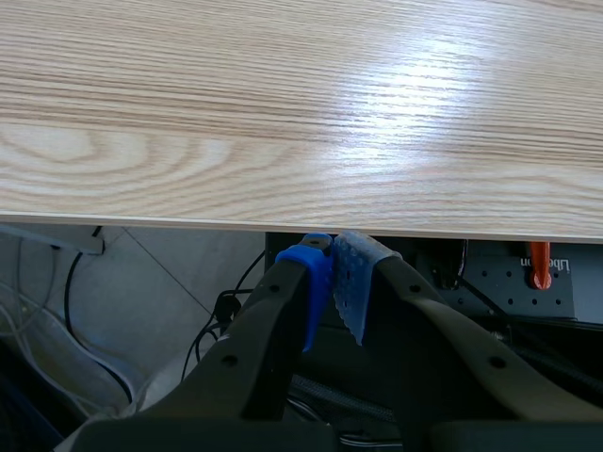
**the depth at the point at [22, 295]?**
773 mm

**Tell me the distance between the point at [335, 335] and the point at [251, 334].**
308 mm

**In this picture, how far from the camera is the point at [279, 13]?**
166 mm

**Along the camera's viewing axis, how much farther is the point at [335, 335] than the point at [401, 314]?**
280 mm

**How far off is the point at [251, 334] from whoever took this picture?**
75 mm

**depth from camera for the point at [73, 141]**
143 mm

